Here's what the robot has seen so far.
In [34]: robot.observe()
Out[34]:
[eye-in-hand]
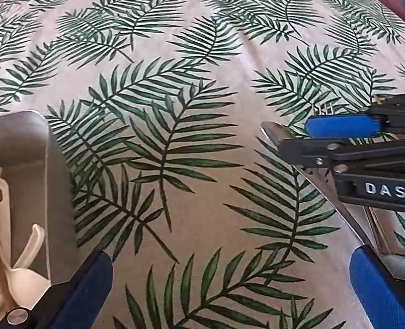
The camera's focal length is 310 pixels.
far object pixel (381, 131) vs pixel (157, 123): Pixel (157, 123).
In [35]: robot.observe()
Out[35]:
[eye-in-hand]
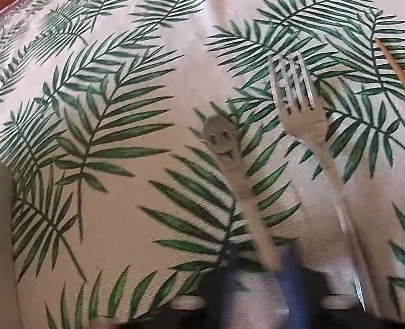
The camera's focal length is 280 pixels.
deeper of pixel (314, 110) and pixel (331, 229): Pixel (314, 110).
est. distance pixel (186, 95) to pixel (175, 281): 11.4 cm.
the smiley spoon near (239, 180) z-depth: 14.4 cm.
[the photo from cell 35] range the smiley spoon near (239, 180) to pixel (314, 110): 6.3 cm.
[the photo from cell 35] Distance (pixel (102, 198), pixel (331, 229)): 12.7 cm.
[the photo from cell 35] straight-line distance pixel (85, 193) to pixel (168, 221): 5.9 cm.
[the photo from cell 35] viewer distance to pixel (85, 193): 16.1 cm.
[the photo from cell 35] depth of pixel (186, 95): 18.0 cm.
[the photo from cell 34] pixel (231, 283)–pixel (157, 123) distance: 14.0 cm.
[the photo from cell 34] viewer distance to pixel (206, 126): 25.3 cm.
